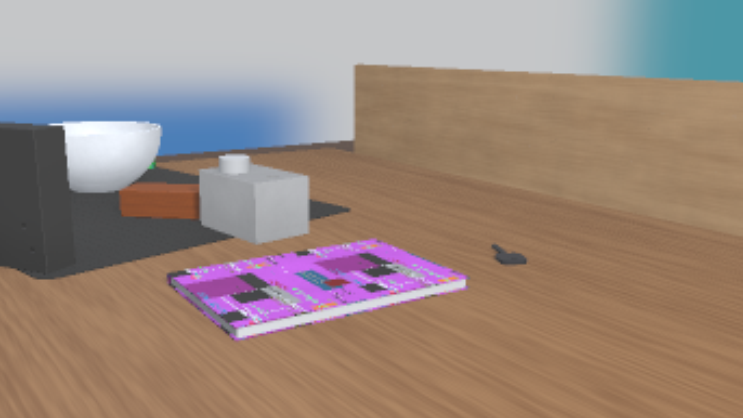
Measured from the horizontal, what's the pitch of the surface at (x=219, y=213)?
90 degrees.
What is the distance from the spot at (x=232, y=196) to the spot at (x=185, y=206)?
3.8 inches.
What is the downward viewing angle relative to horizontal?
13 degrees.
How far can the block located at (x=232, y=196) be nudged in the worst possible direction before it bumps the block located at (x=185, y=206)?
0.8 inches.
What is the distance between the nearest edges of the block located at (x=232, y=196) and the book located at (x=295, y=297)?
2.6 inches.
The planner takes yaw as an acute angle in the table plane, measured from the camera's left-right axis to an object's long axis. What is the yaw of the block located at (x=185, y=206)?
7 degrees.
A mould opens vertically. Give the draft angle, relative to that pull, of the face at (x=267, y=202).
0 degrees.
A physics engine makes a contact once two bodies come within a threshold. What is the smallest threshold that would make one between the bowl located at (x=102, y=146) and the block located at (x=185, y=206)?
2.7 inches.
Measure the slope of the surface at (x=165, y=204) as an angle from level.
90 degrees.
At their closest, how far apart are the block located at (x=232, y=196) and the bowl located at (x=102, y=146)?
6.8 inches.
